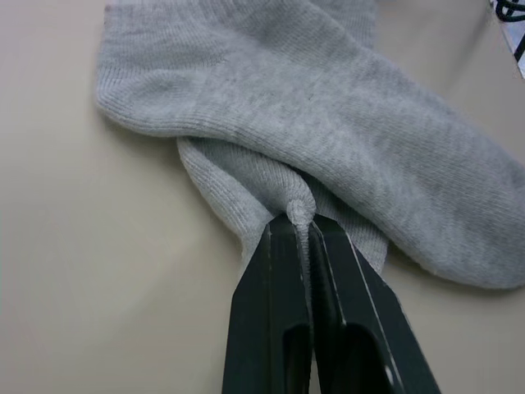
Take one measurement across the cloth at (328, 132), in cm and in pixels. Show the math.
Actual size ≈ 13.9 cm
Edges: (102, 109), (504, 151)
Size in the image = sqrt((504 - 102)^2 + (151 - 109)^2) = 404 px
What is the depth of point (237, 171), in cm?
9.7
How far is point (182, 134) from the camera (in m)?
0.098
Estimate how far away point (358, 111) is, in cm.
11.0
